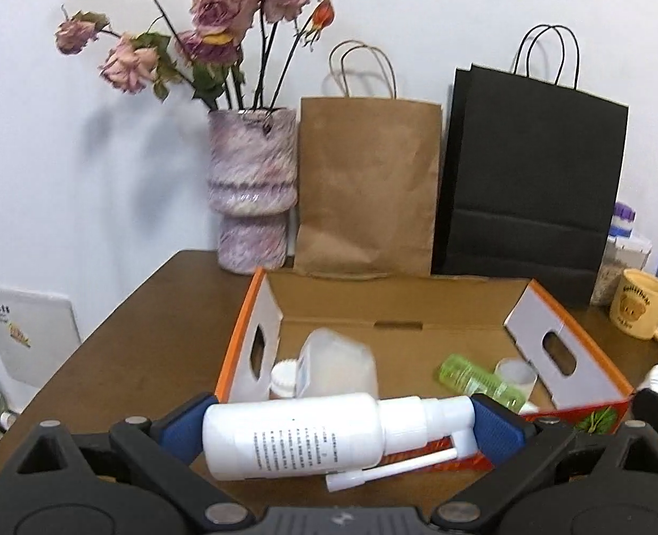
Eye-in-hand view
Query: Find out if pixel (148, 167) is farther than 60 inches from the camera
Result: No.
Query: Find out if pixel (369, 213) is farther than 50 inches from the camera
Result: No.
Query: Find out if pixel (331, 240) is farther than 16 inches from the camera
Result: Yes.
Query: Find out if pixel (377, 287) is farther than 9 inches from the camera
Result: Yes.
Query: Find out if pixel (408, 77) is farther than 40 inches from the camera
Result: No.
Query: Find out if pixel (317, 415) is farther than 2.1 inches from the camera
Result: Yes.
